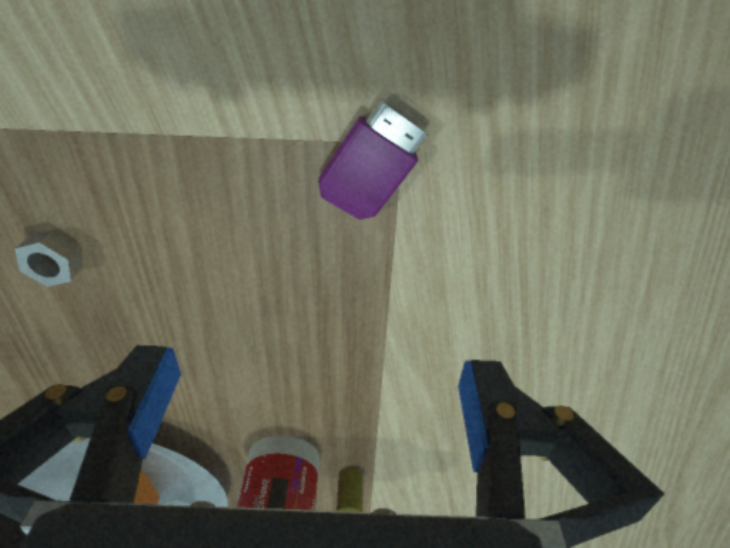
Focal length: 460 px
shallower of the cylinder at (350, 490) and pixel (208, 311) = Pixel (208, 311).
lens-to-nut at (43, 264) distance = 250 mm.
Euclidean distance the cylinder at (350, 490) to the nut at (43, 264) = 267 mm.
